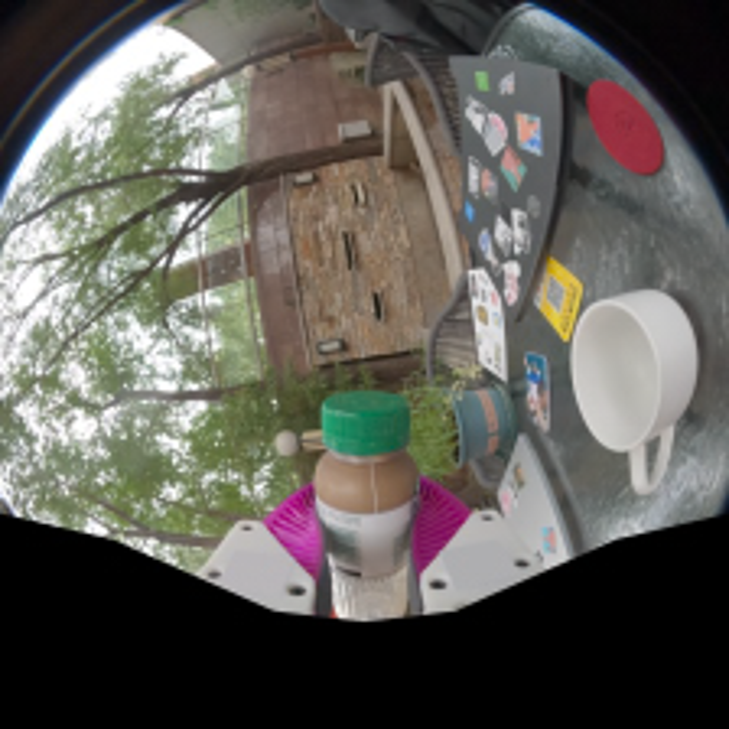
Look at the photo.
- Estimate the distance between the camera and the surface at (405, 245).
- I'd estimate 3.16m.
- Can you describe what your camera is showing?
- My gripper is holding a bottle of brown liquid with a green cap, beside an outdoor table with a white mug, a red disc and a sticker-covered dark panel, with trees and a stone-and-brown building beyond.
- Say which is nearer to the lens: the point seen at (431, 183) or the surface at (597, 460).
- That's the surface at (597, 460).
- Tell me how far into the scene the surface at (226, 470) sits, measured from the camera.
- Roughly 3.02m from the viewpoint.
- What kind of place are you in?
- Outdoors, on a patio or in a yard.
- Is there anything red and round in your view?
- Yes, there is a flat red disc lying on the table.
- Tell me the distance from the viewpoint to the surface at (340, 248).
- The camera is 3.21m from the surface at (340, 248).
